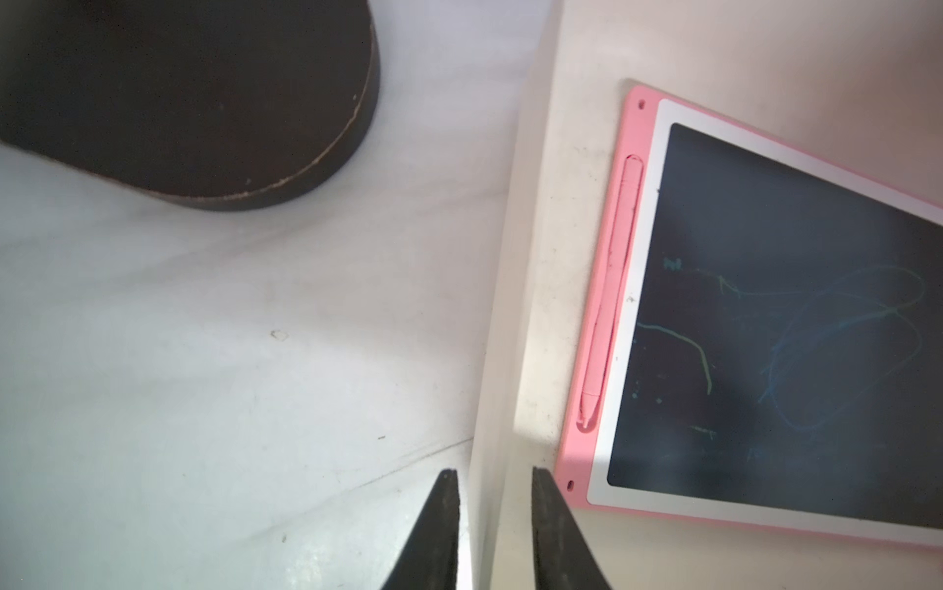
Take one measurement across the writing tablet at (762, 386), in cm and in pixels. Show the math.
Physical size ≈ 17.3 cm
Edge pixels: (747, 523), (789, 147)
Apparent size = sqrt((789 - 747)^2 + (523 - 147)^2) = 378 px
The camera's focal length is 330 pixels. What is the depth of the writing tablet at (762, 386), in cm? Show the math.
Depth = focal length * physical size / apparent size = 330 * 17.3 / 378 = 15.1 cm
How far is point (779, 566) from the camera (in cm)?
16.4
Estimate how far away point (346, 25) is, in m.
0.122
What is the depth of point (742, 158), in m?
0.157
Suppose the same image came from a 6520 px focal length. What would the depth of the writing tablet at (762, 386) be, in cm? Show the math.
Depth = focal length * physical size / apparent size = 6520 * 17.3 / 378 = 298.4 cm
